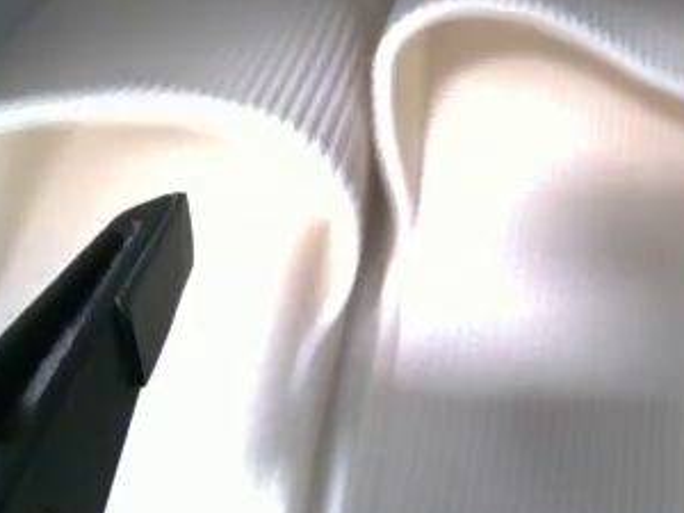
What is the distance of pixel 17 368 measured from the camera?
85mm

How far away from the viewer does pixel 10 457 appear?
0.07 meters

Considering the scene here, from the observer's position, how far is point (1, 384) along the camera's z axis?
0.273 feet

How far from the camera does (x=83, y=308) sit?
95 millimetres

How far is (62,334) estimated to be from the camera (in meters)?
0.09

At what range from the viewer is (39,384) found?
8.4 centimetres
